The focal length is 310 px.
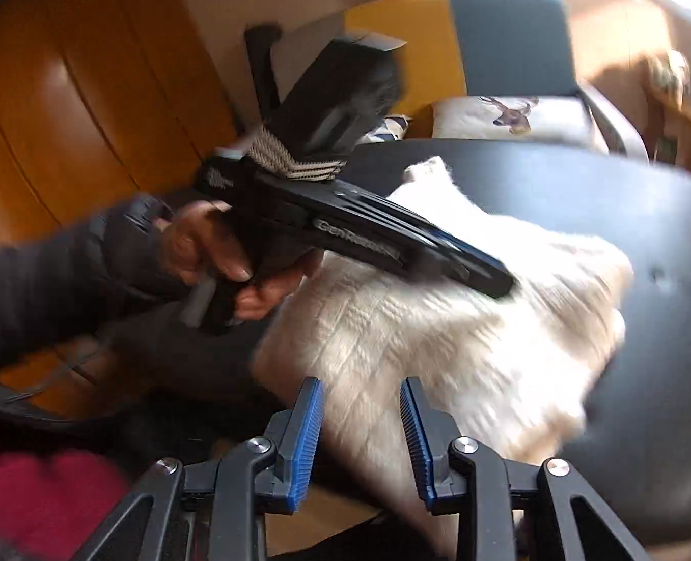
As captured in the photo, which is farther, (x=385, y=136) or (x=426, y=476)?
(x=385, y=136)

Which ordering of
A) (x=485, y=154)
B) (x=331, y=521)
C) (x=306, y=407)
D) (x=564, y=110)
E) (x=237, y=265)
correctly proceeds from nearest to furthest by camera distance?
(x=306, y=407) < (x=237, y=265) < (x=331, y=521) < (x=485, y=154) < (x=564, y=110)

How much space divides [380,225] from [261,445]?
3.99 inches

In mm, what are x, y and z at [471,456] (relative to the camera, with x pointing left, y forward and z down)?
(-32, 65, 44)

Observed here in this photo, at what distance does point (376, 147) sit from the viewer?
66.3 cm

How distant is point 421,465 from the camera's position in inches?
2.76

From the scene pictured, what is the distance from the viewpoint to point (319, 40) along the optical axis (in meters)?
0.91

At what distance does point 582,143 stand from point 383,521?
916 millimetres

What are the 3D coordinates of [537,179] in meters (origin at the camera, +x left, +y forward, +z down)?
(-0.320, 0.435, -0.177)

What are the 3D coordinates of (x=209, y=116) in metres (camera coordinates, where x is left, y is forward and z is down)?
(0.742, 1.407, -0.892)

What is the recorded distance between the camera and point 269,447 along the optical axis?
2.93 inches

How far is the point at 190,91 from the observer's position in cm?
123.6

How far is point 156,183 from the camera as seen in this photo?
3.974 feet

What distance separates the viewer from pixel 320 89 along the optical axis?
0.12 meters

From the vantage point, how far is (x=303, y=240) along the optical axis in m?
0.14

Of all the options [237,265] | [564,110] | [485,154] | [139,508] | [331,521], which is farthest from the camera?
[564,110]

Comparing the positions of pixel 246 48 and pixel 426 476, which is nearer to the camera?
pixel 426 476

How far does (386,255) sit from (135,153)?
4.687ft

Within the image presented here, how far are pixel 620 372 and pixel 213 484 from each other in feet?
1.10

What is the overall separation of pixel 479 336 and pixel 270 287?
0.11 metres

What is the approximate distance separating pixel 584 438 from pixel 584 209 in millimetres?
338

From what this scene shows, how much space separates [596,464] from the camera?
0.16 m

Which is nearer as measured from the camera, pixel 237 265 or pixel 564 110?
pixel 237 265
